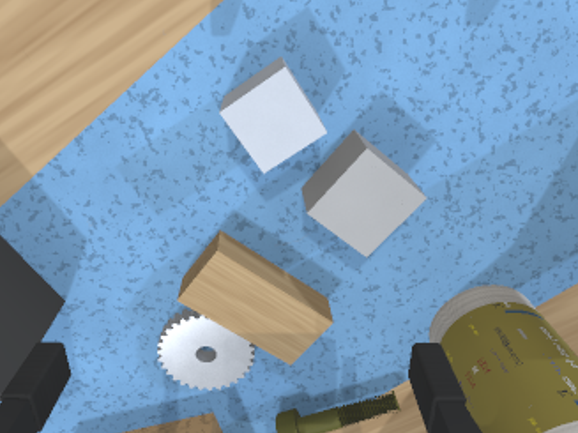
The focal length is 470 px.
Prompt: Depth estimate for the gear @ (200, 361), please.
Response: 25.4 centimetres

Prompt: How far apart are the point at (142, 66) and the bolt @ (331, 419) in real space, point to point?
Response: 21.3 centimetres

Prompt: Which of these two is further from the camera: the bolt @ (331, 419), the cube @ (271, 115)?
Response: the bolt

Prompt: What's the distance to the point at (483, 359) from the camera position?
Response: 21.7 centimetres

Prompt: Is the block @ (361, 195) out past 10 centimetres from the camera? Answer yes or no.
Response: yes

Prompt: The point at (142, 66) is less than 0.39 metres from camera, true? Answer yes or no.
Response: yes

